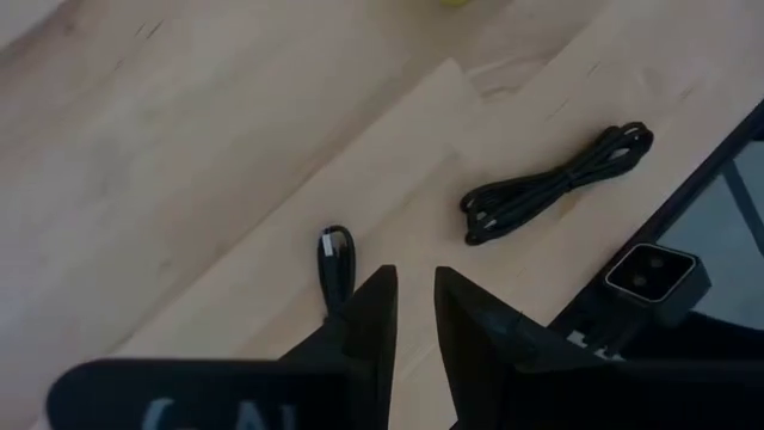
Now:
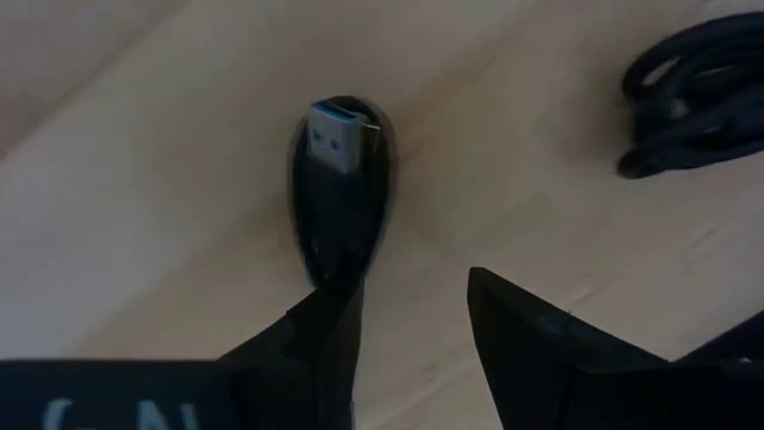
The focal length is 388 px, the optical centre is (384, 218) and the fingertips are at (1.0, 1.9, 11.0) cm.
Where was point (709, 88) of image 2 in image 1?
[490, 207]
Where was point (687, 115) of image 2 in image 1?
[483, 217]
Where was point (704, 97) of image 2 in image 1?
[489, 210]
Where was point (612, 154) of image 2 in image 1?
[461, 236]
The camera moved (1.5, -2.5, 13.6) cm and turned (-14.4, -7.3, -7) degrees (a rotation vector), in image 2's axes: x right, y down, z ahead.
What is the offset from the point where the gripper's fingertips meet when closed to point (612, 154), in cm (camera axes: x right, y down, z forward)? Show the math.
In image 1: (461, 236)
Lens distortion: small
Without the rotation = (461, 236) rotated by (14.4, 7.3, 7) degrees = (519, 149)
Shift in x = 519 - 612 = -93 px
Pixels from centre = 519 - 384 = 135 px
Depth = (focal length × move right - pixels from centre × move ahead) / shift = (388 × 1.5 - 135 × 13.6) / (-93) = (582 - 1836) / (-93) = -1254 / (-93) = 13.5 cm
Right of the camera = (x - centre x) × depth / focal length = (612 - 384) × 13.5 / 388 = 7.9 cm
Down from the camera = (y - centre y) × depth / focal length = (154 - 218) × 13.5 / 388 = -2.2 cm
From the fingertips = (right, down, depth) - fingertips = (7.9, -2.2, 13.5) - (1.0, 1.9, 11.0) = (6.9, -4.1, 2.5) cm
Is that point where the fingertips would close? no
